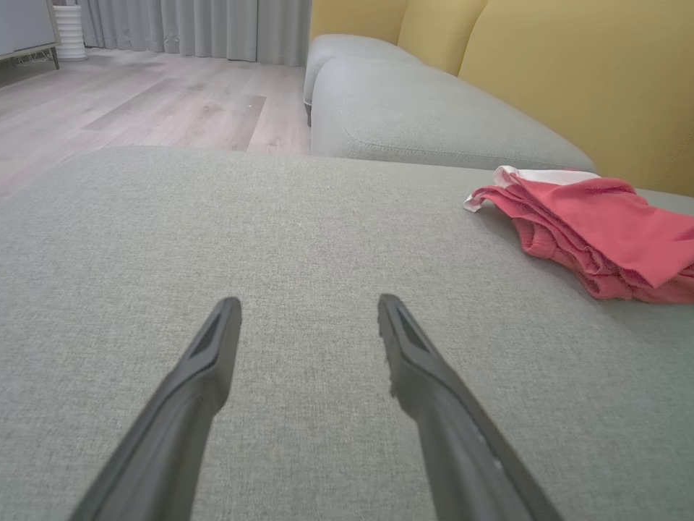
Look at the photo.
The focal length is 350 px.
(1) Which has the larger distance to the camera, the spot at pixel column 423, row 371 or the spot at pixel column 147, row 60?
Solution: The spot at pixel column 147, row 60
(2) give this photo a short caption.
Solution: a gripper reaches over a grey and yellow sofa with folded red cloth on it.
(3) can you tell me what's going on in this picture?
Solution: two gripper fingers are pointing out over a grey cushioned seat, with some folded red fabric on the right and a yellow backrest behind it.
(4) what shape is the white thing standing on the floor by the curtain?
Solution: roughly cylindrical, with ridges
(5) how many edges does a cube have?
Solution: twelve
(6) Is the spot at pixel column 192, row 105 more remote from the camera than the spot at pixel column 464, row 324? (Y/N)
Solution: Y
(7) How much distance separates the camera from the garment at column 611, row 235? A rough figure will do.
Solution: 285 mm
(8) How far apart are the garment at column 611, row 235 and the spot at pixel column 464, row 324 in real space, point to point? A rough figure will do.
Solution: 142 mm
